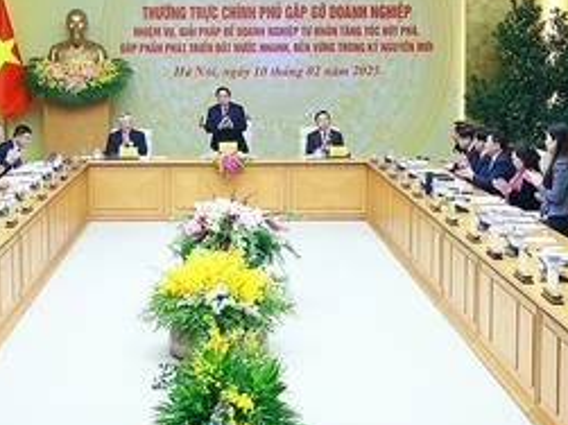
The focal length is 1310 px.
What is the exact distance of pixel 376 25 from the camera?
14.2 meters

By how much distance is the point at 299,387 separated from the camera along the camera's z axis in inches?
258

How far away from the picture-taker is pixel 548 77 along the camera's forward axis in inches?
531

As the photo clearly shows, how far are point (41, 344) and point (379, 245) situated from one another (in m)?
3.97

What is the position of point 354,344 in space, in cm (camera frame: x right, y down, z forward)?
(39, 74, 745)

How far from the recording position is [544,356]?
5.70 meters

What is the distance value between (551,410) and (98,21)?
950 cm

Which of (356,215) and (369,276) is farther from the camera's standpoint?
(356,215)

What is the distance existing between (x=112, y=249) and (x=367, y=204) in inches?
105

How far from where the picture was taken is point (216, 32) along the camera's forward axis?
14157mm

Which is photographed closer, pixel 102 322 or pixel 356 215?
pixel 102 322

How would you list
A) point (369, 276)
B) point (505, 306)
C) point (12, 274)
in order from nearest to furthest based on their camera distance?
point (505, 306)
point (12, 274)
point (369, 276)

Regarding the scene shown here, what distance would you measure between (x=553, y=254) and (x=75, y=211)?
5400 mm

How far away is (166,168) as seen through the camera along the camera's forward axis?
11.8m

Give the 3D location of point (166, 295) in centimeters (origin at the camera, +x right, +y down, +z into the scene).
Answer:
(-56, 39, 620)

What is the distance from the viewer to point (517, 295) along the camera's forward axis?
6151 mm

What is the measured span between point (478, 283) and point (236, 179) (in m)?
4.92

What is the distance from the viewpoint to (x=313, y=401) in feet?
20.8

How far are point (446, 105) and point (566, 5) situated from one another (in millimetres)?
1640

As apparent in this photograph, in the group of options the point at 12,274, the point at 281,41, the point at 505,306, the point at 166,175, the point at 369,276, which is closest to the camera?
the point at 505,306

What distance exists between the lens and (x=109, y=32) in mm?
14119

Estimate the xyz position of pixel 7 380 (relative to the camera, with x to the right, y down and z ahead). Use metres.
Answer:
(-1.39, 0.85, 6.63)
